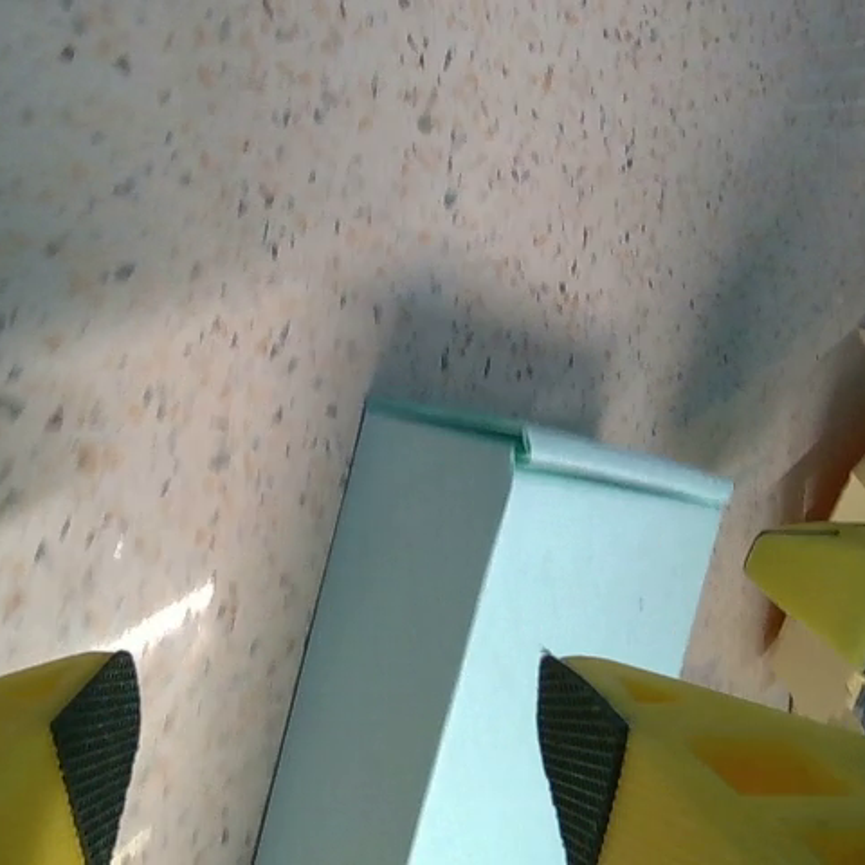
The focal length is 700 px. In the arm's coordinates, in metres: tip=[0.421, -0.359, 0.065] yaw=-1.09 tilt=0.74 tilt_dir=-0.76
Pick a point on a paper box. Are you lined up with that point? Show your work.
Paper box: at (496, 541)
Going straight down, the gripper lands at: (163, 563)
Offset right in the picture ≈ 0.047 m
Offset up in the picture ≈ 0.005 m
Picture right, in the arm's axes = (cos(yaw), sin(yaw)) = (cos(-1.09), sin(-1.09)) = (0.462, -0.887)
Picture up, in the arm's axes = (-sin(yaw), cos(yaw)) = (0.887, 0.462)
Move = offset right × picture right + offset up × picture up = 0.047 × (0.462, -0.887) + 0.005 × (0.887, 0.462) = (0.026, -0.039) m
New position = tip + move = (0.421, -0.359) + (0.026, -0.039) = (0.447, -0.398) m
Length of the move = √(0.026² + (-0.039)²) = 0.047 m
Lined up (within 0.02 m)? 0.047 ≥ 0.02, so no
